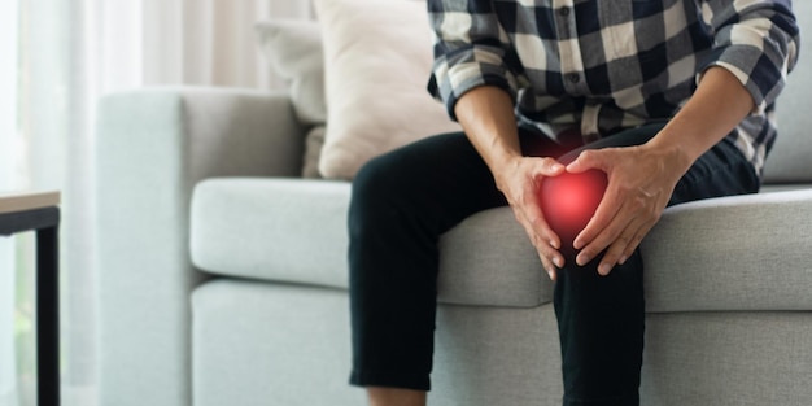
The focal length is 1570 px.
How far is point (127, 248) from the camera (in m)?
2.910
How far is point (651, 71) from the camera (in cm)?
243.5
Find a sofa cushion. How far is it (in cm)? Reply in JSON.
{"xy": [321, 241], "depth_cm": 262.7}
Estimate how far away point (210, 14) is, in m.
3.732
